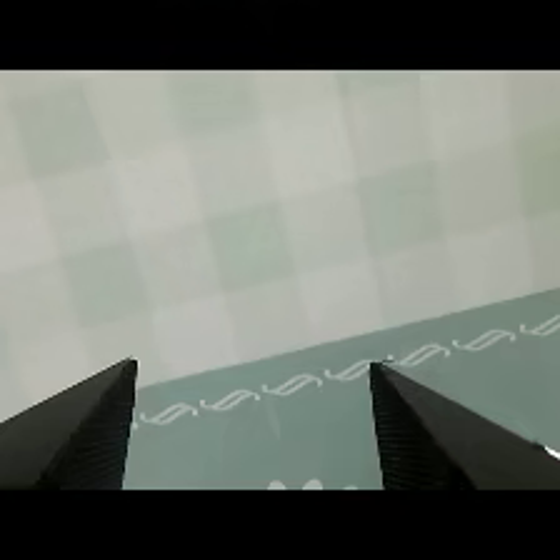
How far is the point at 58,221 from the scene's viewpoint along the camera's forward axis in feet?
1.01

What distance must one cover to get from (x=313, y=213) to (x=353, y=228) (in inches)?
0.87

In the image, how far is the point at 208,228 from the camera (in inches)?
12.15

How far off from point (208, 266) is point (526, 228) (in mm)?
164

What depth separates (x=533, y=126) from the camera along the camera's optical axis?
0.29 metres

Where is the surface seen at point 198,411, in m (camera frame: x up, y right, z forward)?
(-0.067, -0.034, 0.332)

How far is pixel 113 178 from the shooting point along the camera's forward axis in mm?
303

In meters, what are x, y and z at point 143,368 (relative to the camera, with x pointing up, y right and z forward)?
(-0.043, -0.064, 0.327)

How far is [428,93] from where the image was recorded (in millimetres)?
291

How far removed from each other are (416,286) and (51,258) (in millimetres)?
191

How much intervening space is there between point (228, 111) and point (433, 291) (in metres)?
0.14

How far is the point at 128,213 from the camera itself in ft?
1.01

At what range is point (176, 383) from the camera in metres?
0.33

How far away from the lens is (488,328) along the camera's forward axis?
31.9 cm

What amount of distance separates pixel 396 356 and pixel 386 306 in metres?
0.03

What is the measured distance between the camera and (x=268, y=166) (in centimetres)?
30.1

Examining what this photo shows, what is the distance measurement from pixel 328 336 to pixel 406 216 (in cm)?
7.5

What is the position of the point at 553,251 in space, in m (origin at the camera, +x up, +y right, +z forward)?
(0.020, 0.151, 0.309)
